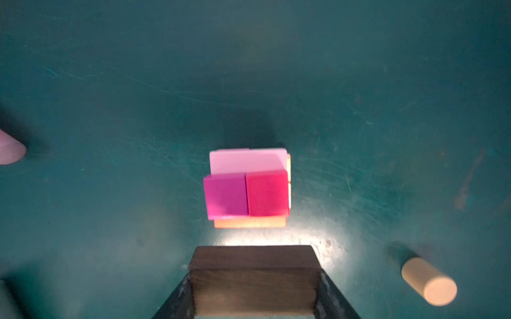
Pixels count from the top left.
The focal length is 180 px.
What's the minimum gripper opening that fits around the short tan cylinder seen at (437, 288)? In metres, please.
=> Approx. 0.028 m
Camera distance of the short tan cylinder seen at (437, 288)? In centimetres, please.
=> Approx. 16.8 cm
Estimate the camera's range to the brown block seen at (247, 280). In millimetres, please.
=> Approx. 82 mm
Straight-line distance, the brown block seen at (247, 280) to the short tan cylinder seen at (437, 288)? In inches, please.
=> Approx. 8.0 in
